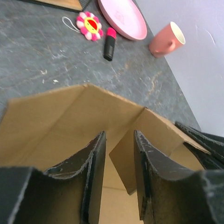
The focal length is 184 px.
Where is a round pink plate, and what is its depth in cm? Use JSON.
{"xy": [123, 19], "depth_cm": 57.8}
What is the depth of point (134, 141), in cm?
14.4
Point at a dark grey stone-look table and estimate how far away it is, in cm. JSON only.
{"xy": [16, 56], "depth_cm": 29.2}
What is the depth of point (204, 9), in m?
0.618
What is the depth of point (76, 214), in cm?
6.8
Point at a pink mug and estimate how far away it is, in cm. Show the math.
Position in the image: (167, 40)
Edges: (149, 50), (181, 30)
Size in pixels = √((181 - 149)² + (50 - 30)²) = 38 px
Physical size ≈ 12.0 cm
Distance = focal length × physical size / size in pixels = 184 × 12.0 / 38 = 58.1 cm
